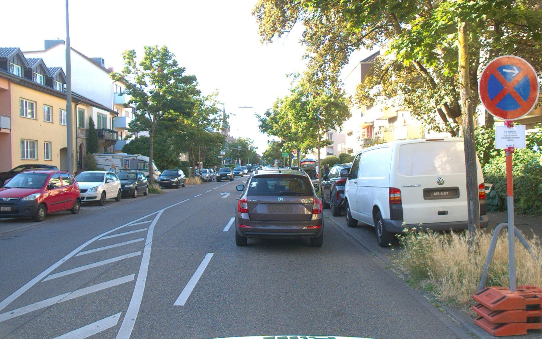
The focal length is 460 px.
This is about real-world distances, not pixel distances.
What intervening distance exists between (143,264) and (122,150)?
170 feet

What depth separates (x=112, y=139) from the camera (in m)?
50.1

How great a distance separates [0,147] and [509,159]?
110 ft

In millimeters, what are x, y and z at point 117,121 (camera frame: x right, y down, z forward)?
(-19430, -5245, 55884)

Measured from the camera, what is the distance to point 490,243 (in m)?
5.70

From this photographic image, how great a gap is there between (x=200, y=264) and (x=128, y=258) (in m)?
1.40

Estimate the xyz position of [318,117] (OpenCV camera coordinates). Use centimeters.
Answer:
(231, -256, 2482)

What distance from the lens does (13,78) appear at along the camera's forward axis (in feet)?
106

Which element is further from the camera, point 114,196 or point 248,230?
point 114,196

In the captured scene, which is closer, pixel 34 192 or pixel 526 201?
pixel 526 201

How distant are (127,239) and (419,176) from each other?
6138 millimetres

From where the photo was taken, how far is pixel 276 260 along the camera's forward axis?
301 inches

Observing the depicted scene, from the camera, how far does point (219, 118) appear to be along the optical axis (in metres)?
45.6

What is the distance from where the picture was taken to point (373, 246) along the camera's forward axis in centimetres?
885

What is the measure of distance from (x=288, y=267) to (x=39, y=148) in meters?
35.7

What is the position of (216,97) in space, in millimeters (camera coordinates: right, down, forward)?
(-5846, -6633, 45504)

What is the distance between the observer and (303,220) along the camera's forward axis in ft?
26.5

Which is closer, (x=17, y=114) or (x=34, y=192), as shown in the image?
(x=34, y=192)

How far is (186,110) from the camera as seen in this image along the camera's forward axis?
27.7m

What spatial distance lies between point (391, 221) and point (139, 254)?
14.9ft

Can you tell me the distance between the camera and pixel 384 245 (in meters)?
8.61

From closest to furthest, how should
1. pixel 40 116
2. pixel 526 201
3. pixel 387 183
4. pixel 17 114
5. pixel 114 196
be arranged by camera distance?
pixel 387 183
pixel 526 201
pixel 114 196
pixel 17 114
pixel 40 116

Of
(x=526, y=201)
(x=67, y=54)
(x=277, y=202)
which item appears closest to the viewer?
(x=277, y=202)
